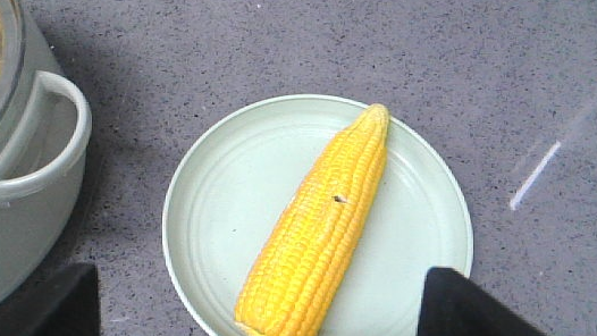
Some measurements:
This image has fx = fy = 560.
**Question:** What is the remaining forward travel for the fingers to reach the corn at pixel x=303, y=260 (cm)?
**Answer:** 18 cm in the pointing direction.

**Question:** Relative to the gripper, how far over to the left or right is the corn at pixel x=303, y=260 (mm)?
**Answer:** Close to 24 mm to the right.

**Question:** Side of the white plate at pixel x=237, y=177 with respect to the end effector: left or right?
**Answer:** Should be left.

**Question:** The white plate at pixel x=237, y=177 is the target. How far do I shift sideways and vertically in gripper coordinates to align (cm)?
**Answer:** Shift 2 cm to the left and 8 cm down.

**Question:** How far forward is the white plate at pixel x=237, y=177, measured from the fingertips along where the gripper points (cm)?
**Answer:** I'd say 26 cm.

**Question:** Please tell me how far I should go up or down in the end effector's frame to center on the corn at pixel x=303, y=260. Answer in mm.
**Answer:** For the arm to point straight at the corn at pixel x=303, y=260, its up/down shift in the tool frame is 94 mm down.

